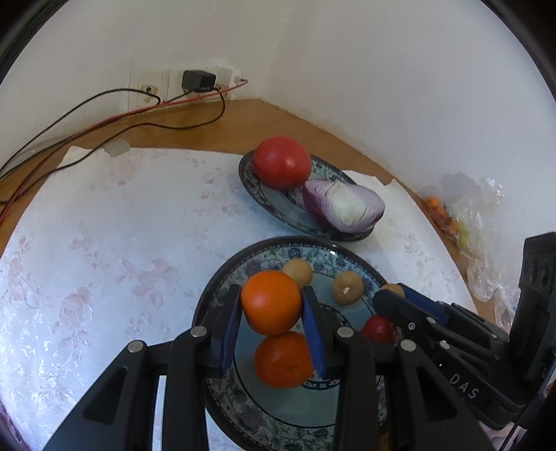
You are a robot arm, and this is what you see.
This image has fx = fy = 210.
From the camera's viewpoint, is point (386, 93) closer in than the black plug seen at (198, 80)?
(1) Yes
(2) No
(2) No

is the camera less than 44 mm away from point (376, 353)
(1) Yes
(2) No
(2) No

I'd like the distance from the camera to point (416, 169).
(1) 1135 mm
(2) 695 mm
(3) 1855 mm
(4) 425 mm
(4) 425 mm

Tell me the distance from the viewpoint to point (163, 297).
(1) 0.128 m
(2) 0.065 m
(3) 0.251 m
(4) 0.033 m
(1) 0.128 m

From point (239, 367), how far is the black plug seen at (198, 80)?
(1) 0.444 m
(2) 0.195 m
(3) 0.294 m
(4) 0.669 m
(1) 0.444 m

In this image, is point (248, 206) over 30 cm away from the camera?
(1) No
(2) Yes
(1) No

